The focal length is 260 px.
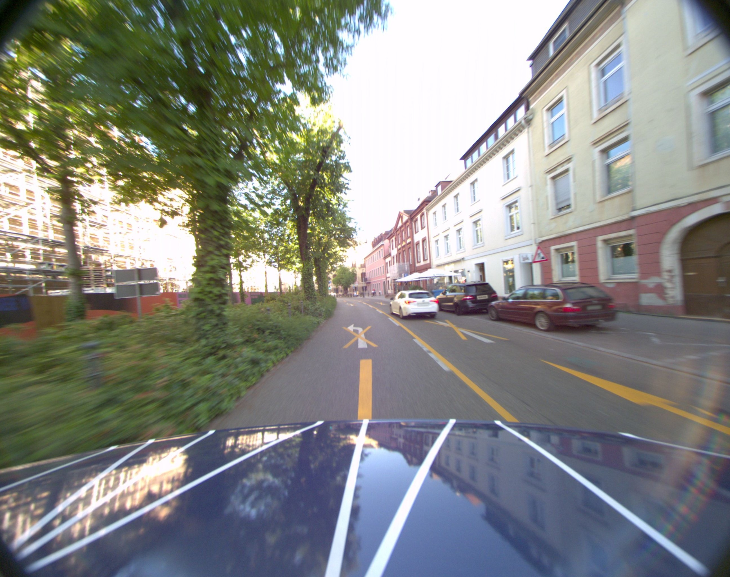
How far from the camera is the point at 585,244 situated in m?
11.1

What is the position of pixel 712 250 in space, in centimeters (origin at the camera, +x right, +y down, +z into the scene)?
(974, -114, 721)

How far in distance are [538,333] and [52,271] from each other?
25804 mm

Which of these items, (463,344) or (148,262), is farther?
(148,262)

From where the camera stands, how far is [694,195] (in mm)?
7367

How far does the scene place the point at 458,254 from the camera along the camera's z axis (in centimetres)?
2278

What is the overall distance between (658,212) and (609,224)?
1725 mm

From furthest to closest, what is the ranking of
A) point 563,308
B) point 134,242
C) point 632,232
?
1. point 134,242
2. point 632,232
3. point 563,308

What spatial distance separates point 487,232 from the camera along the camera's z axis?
18.3m

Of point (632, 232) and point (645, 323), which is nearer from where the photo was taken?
point (645, 323)

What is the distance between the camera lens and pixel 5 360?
11.6 ft

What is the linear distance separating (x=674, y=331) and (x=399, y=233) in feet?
117

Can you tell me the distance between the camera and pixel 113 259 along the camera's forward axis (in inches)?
892

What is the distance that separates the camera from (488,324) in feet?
35.3

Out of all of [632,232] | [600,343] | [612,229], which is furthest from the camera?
[612,229]

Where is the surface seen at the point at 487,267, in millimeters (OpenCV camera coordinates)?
(8784, -1732, 18533)

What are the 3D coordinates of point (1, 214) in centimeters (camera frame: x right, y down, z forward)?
(-2238, -470, 1571)

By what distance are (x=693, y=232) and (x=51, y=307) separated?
64.3 feet

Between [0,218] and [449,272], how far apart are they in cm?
2963

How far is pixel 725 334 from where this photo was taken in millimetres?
6305

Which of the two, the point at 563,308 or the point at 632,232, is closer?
the point at 563,308

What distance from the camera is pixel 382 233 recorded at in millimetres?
58184

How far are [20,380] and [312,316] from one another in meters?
9.41
